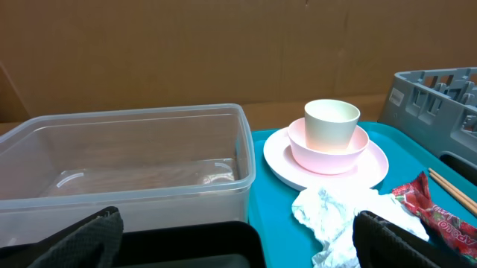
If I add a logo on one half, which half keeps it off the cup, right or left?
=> left
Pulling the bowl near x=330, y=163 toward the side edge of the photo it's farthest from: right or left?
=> left
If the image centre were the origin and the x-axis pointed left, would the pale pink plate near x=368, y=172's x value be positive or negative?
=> negative
